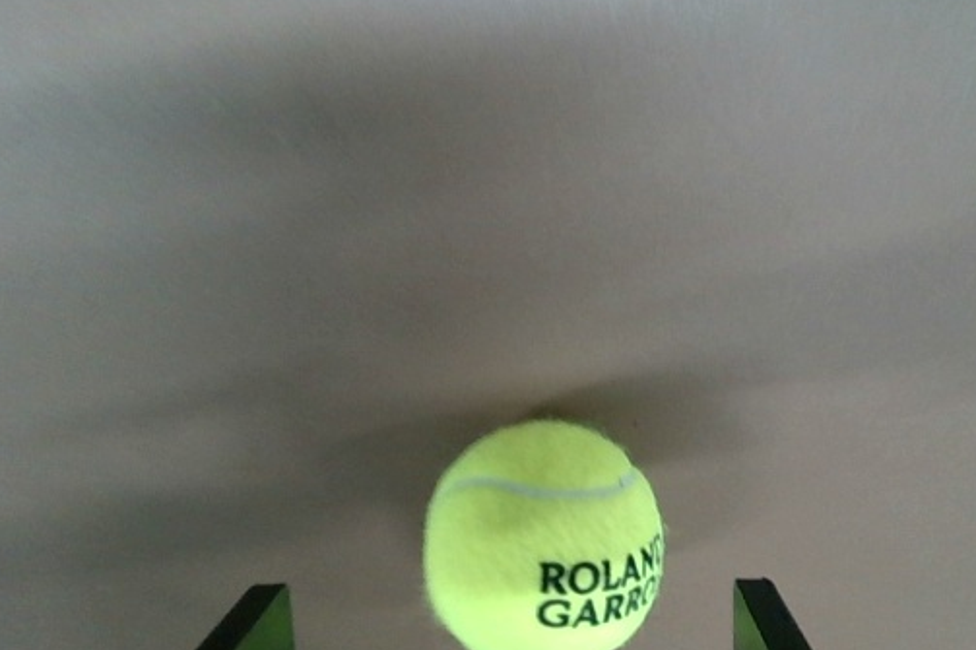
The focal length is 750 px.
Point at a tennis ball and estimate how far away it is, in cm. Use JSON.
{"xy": [544, 524], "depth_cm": 18.4}
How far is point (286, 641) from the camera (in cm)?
14.8
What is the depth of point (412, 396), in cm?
22.6
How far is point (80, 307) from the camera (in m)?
0.210
